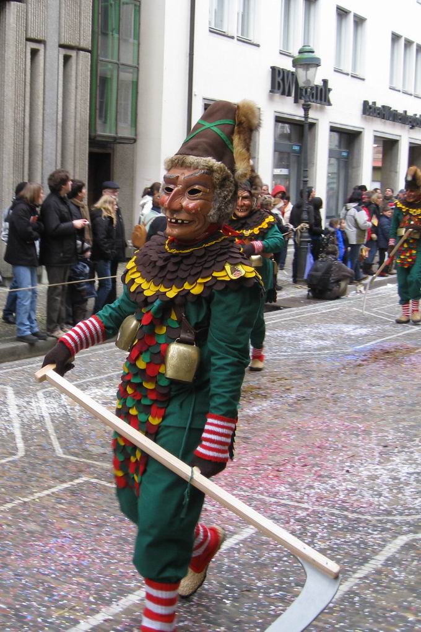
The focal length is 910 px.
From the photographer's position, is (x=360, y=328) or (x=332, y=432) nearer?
(x=332, y=432)

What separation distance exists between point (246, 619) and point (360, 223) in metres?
13.9

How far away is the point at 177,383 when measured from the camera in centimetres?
338

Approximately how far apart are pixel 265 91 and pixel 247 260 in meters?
19.1

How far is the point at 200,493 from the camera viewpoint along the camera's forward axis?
3.33 meters

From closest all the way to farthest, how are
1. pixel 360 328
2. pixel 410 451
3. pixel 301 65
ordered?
pixel 410 451 < pixel 360 328 < pixel 301 65

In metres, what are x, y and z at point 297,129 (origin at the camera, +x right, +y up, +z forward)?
(2.33, 4.99, 24.28)

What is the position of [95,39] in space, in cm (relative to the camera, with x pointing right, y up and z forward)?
(-212, 509, 1670)

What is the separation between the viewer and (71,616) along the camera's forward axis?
374 centimetres

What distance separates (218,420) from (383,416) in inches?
169

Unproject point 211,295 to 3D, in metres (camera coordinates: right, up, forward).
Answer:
(0.00, 0.08, 3.38)

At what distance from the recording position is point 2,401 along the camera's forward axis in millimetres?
7367

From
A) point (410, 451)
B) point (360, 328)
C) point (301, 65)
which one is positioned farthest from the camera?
point (301, 65)

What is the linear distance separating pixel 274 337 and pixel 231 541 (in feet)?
21.5

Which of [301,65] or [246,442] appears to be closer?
[246,442]

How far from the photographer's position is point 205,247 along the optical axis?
3.53 meters

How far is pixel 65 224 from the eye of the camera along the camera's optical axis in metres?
9.98

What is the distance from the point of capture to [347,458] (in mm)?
6094

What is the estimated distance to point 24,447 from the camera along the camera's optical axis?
613 cm

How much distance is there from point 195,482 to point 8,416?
13.4 ft

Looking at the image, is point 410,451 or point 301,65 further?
point 301,65

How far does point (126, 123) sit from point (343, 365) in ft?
33.6

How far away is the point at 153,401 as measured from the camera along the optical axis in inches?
134
